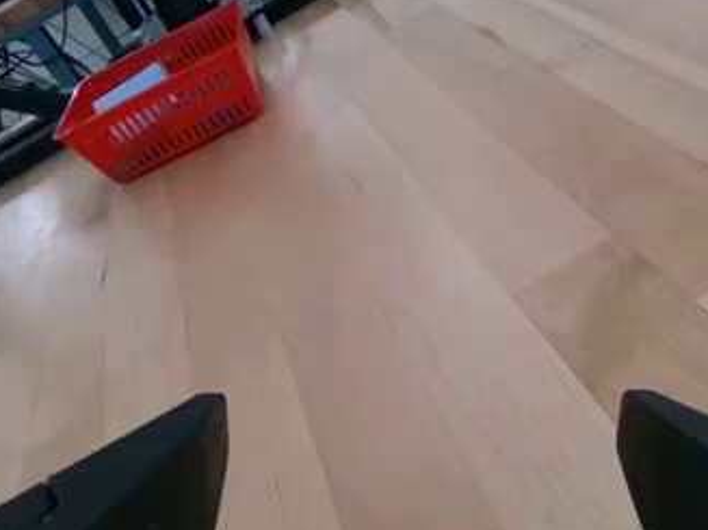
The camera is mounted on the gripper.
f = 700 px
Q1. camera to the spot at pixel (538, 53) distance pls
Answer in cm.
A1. about 41.2 cm

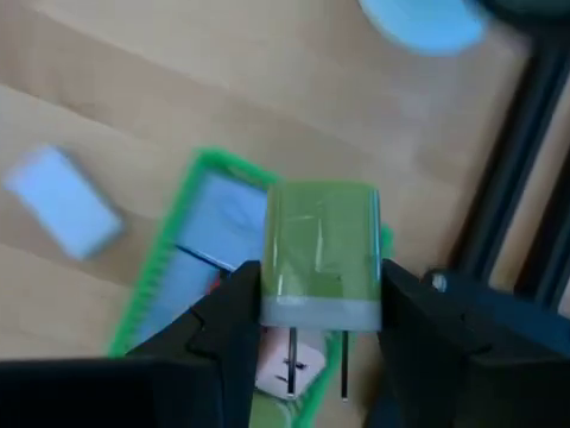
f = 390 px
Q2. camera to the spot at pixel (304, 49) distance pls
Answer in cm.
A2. about 25.3 cm

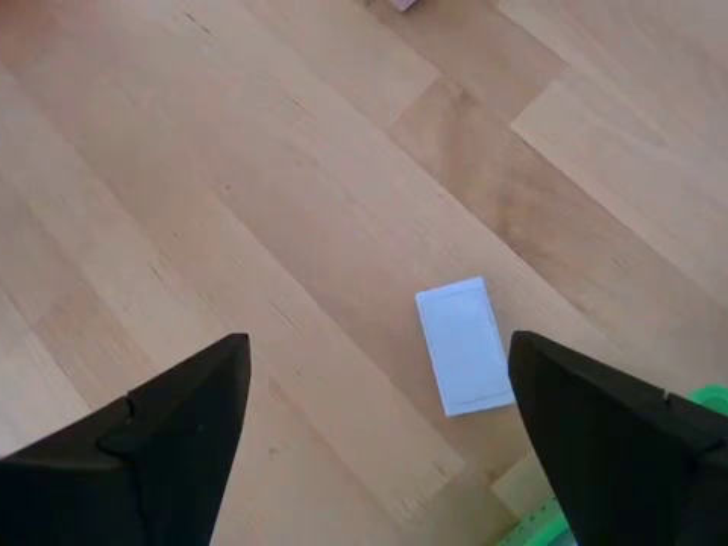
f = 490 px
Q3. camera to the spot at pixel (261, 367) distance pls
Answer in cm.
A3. about 27.1 cm

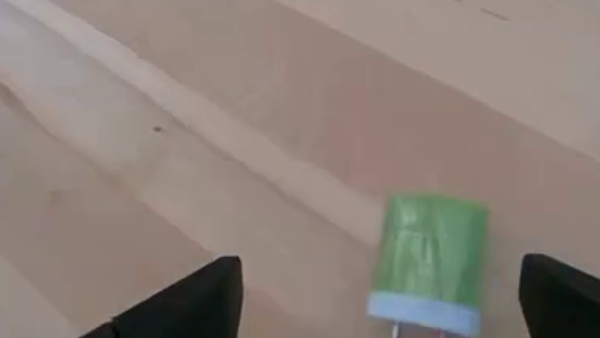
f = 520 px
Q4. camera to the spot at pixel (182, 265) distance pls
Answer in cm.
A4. about 18.5 cm

